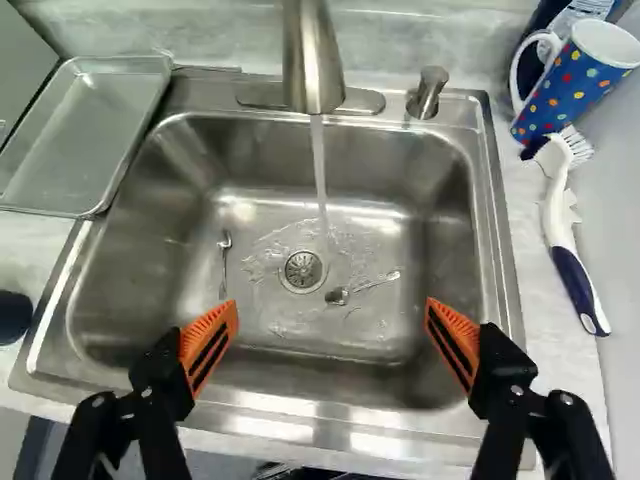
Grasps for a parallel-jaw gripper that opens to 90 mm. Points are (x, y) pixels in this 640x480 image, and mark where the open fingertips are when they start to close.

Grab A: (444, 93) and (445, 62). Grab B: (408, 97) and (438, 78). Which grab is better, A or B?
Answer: B

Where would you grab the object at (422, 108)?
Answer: [[409, 87], [446, 98]]

